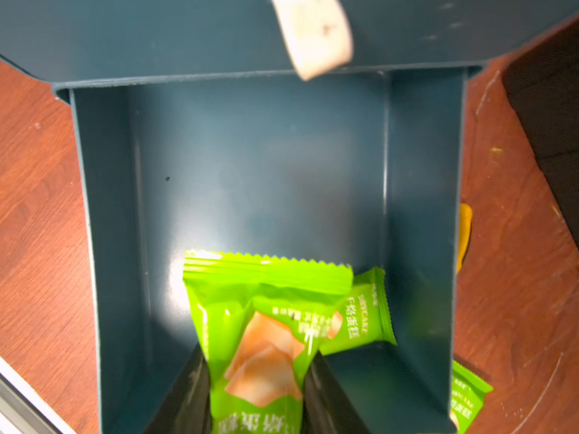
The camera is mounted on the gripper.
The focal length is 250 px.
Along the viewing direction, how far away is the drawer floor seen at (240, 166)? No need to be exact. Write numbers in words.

One hundred sixty-three millimetres

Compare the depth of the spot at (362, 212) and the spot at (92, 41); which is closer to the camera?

The spot at (92, 41)

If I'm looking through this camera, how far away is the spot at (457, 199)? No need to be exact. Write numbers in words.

One hundred thirty-eight millimetres

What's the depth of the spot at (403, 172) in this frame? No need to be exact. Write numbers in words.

One hundred seventy millimetres

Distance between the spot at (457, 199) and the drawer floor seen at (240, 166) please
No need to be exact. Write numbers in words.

One hundred twenty-two millimetres

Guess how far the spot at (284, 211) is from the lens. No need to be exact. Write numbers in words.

One hundred seventy-two millimetres

